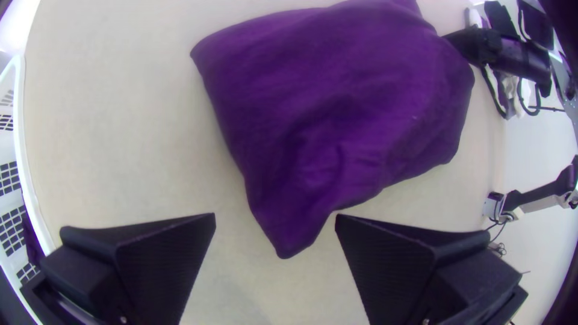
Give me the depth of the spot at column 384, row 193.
Around 23.1 cm.
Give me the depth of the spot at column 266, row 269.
Around 20.8 cm.
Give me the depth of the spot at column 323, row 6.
Around 18.0 cm.
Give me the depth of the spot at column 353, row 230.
Around 8.8 cm.
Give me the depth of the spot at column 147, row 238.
Around 5.4 cm.
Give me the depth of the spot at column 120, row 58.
Around 14.1 cm.
